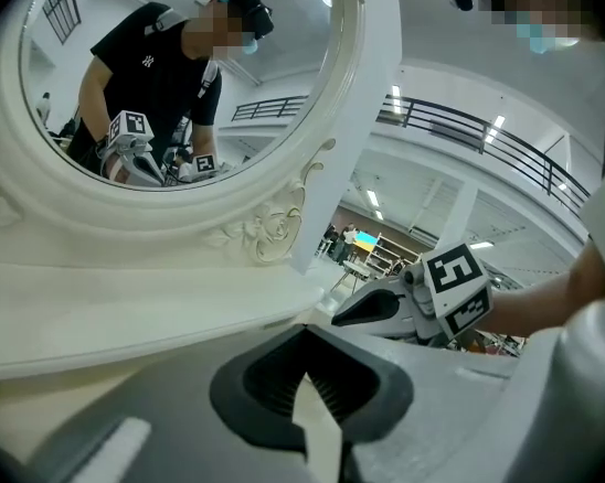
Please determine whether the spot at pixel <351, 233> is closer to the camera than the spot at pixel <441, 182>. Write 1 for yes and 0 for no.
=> 0
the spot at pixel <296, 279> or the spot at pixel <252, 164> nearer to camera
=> the spot at pixel <252, 164>
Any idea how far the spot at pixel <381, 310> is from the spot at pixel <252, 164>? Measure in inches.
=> 11.8 inches
